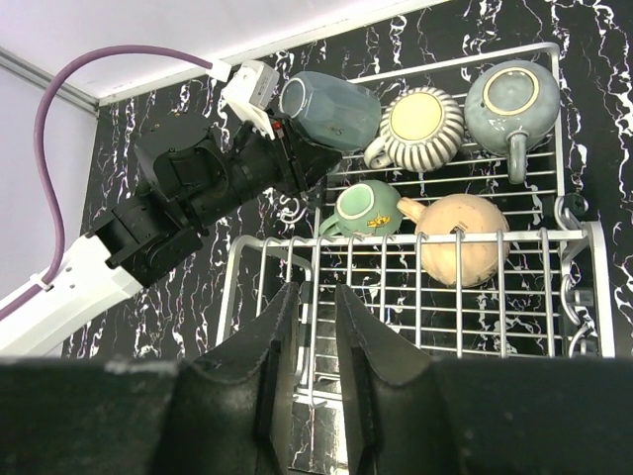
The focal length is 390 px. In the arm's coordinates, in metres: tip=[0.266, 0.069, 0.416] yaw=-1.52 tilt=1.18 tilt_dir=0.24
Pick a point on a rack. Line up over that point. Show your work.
Rack: pixel (519, 316)
Going straight down, the gripper lands at: (448, 330)
Offset right in the image ≈ 0.085 m
Offset up in the image ≈ 0.015 m
Image right, in the arm's axes = (cos(yaw), sin(yaw)) = (cos(-1.52), sin(-1.52)) = (0.051, -0.999)
Image up, in the arm's axes = (-sin(yaw), cos(yaw)) = (0.999, 0.051)
Move = offset right * image right + offset up * image up = 0.085 * (0.051, -0.999) + 0.015 * (0.999, 0.051) = (0.019, -0.084) m
Goal = tip + move = (0.266, 0.069) + (0.019, -0.084) = (0.285, -0.015) m
Distance to move = sqrt(0.019^2 + (-0.084)^2) = 0.086 m
Already lined up (within 0.02 m)? 0.086 >= 0.02, so no
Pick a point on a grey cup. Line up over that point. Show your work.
Grey cup: pixel (512, 101)
Going straight down, the gripper lands at: (448, 330)
Offset right in the image ≈ 0.103 m
Offset up in the image ≈ 0.224 m
Image right, in the arm's axes = (cos(yaw), sin(yaw)) = (cos(-1.52), sin(-1.52)) = (0.051, -0.999)
Image up, in the arm's axes = (-sin(yaw), cos(yaw)) = (0.999, 0.051)
Move = offset right * image right + offset up * image up = 0.103 * (0.051, -0.999) + 0.224 * (0.999, 0.051) = (0.229, -0.091) m
Goal = tip + move = (0.266, 0.069) + (0.229, -0.091) = (0.495, -0.022) m
Distance to move = sqrt(0.229^2 + (-0.091)^2) = 0.246 m
Already lined up (within 0.02 m)? 0.246 >= 0.02, so no
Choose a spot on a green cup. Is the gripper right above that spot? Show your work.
Green cup: pixel (366, 210)
Going straight down, the gripper lands at: (448, 330)
Offset right in the image ≈ -0.073 m
Offset up in the image ≈ 0.143 m
Image right, in the arm's axes = (cos(yaw), sin(yaw)) = (cos(-1.52), sin(-1.52)) = (0.051, -0.999)
Image up, in the arm's axes = (-sin(yaw), cos(yaw)) = (0.999, 0.051)
Move = offset right * image right + offset up * image up = -0.073 * (0.051, -0.999) + 0.143 * (0.999, 0.051) = (0.139, 0.080) m
Goal = tip + move = (0.266, 0.069) + (0.139, 0.080) = (0.405, 0.149) m
Distance to move = sqrt(0.139^2 + 0.080^2) = 0.160 m
Lined up (within 0.02 m)? 0.160 >= 0.02, so no
